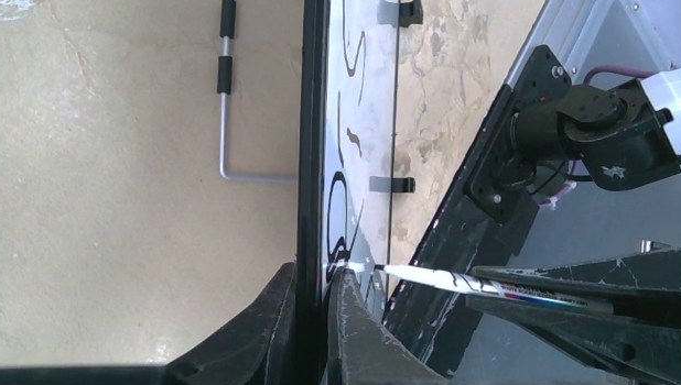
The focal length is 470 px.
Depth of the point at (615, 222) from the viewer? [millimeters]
628
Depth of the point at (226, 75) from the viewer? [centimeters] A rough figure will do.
34
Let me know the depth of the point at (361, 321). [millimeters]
97
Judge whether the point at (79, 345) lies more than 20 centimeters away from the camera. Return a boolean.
true
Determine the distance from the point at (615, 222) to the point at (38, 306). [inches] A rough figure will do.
26
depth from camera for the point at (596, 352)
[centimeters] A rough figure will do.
23
